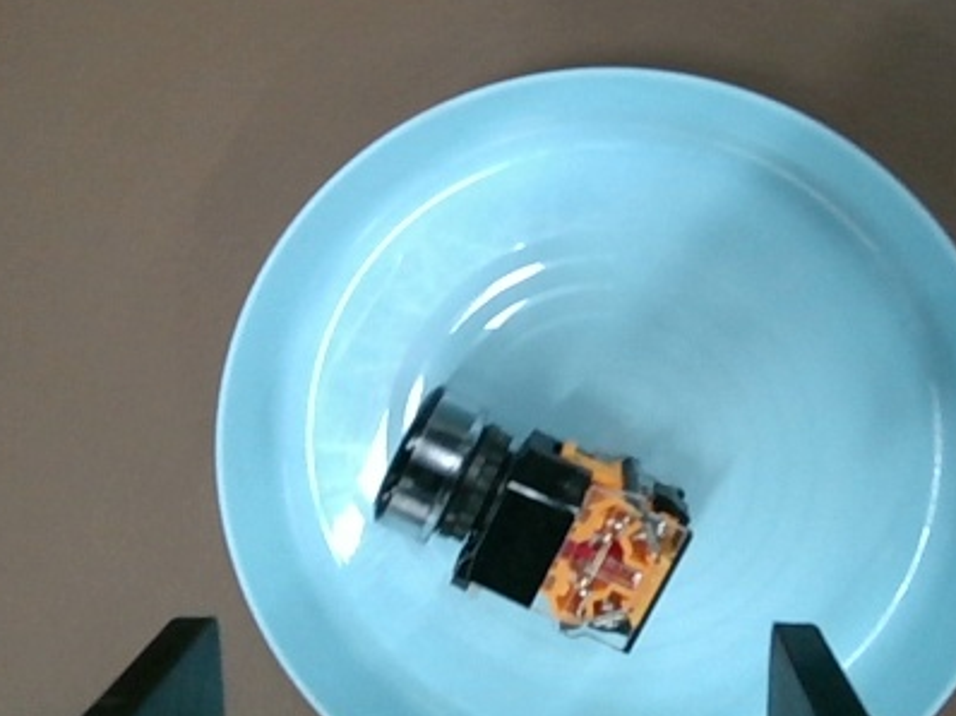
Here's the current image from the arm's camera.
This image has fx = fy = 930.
Where does the plate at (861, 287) sit, left or right, with respect to the gripper? Use a full sentence.
=> With respect to the fingers, the plate is located on the right.
Determine the vertical component, in the gripper camera image, of the plate's offset from the gripper's pointing line. A rough figure will do. Use a full sentence.
=> To bring the jaws onto the plate vertically in the wrist view, the gripper should travel 7 cm up.
How far forward until the jaws are level with the switch? A rough figure will do. Use a full sentence.
=> The axial distance from the jaws to the switch is 4 cm.
How far away along the pointing direction is the plate from the gripper fingertips? A rough figure will do. Use a full sentence.
=> The approach-axis offset between the TCP and the plate is 6 cm.
